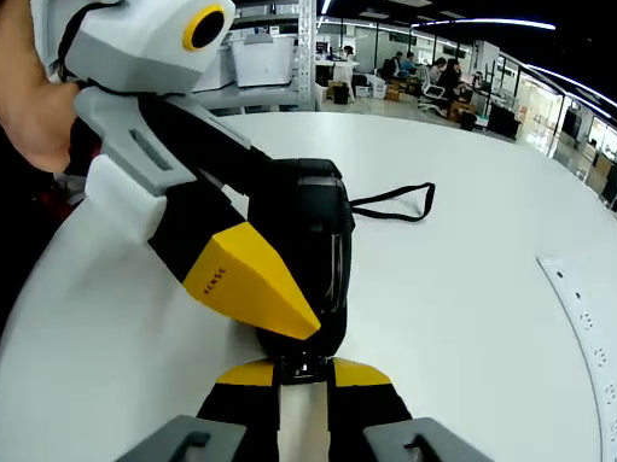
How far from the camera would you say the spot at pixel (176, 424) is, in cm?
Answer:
4.9 cm.
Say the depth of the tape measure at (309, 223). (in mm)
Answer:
96 mm.
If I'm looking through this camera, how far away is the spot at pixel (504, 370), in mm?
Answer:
109 mm.
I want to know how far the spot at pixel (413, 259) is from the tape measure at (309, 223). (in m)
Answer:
0.125 m.
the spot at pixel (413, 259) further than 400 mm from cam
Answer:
No.
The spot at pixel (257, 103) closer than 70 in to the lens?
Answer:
Yes.
